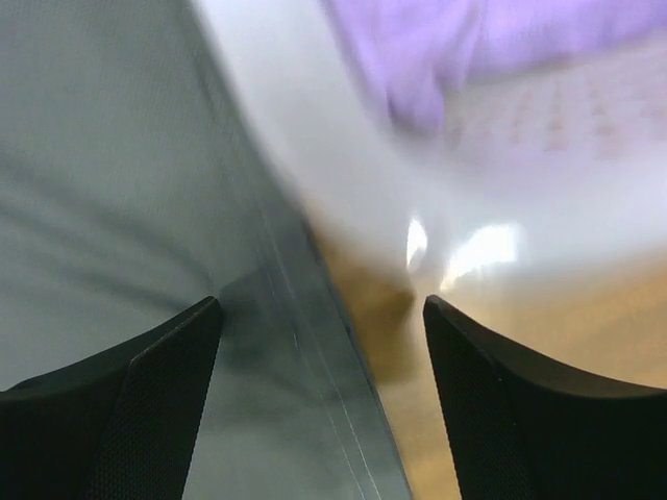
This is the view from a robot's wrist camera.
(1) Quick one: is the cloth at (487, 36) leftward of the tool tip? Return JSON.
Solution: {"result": false}
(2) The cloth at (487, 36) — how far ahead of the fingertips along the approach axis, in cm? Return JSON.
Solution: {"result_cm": 7.0}
